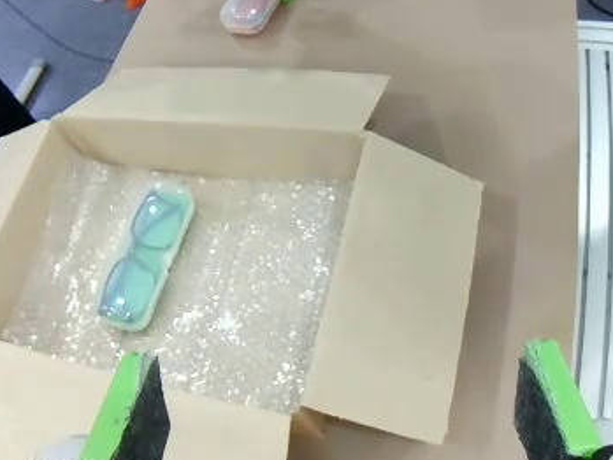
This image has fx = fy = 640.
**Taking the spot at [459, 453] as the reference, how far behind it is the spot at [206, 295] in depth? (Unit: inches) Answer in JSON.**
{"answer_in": 4.5}

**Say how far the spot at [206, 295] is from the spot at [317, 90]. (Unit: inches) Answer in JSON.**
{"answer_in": 9.2}

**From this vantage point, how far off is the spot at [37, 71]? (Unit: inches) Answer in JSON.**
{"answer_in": 88.9}

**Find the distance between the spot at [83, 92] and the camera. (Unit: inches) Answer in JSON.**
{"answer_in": 86.0}

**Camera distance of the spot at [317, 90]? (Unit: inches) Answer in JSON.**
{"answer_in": 25.0}

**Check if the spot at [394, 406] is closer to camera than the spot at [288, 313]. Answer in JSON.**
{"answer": true}

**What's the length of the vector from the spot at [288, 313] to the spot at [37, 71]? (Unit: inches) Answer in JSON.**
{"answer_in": 81.6}

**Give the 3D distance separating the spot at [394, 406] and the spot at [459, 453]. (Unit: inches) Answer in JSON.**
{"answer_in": 4.2}

